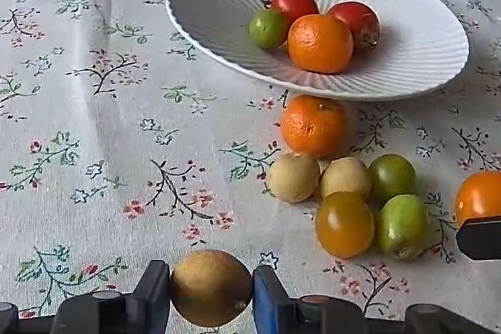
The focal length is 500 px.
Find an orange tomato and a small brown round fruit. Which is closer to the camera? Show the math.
Orange tomato: pixel (487, 193), depth ≈ 18.7 cm
Small brown round fruit: pixel (211, 281), depth ≈ 14.3 cm
Compare the depths: 14.3 < 18.7
Answer: small brown round fruit
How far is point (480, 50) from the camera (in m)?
0.397
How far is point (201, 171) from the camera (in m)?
0.268
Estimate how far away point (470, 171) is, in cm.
28.1
